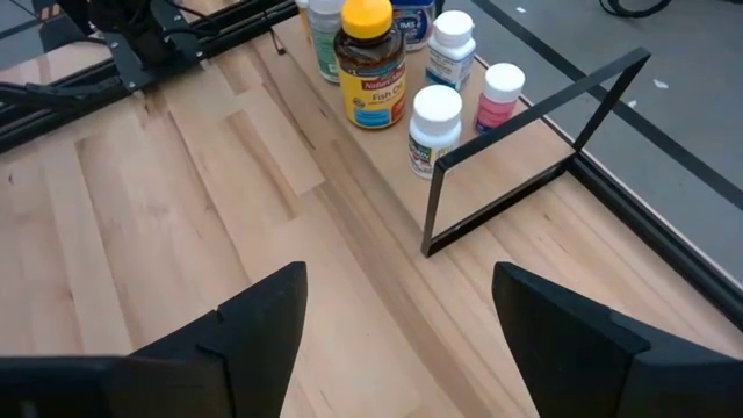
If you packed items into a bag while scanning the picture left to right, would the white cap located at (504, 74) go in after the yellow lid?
yes

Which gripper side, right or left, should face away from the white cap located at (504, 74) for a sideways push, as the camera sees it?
left

